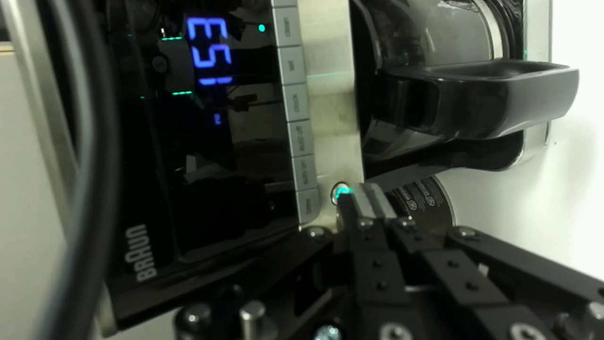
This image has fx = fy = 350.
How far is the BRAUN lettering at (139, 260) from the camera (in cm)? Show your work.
Real span ≈ 2.2 cm
Endpoints: (132, 227), (144, 280)
Span in the image = √((144 - 132)² + (280 - 227)²) = 54 px
Distance from the camera = focal length · real span / span in the image = 350 · 2.2 / 54 = 14.3 cm
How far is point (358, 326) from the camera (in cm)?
8.1
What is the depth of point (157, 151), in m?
0.134
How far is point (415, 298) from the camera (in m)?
0.094
